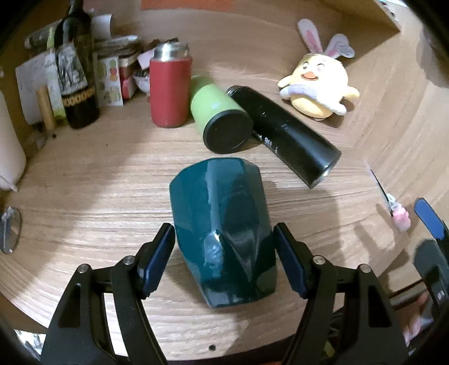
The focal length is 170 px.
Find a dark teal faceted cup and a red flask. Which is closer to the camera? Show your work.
Dark teal faceted cup: at (224, 227), depth: about 8.8 cm
Red flask: at (170, 87), depth: about 19.8 cm
Compare the depths: 8.8 < 19.8
Answer: dark teal faceted cup
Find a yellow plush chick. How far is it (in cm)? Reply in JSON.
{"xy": [320, 84], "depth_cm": 29.7}
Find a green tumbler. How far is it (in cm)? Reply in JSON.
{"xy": [219, 118], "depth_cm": 18.2}
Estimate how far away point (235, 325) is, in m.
0.10
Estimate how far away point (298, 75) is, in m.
0.34
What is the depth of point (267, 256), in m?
0.09
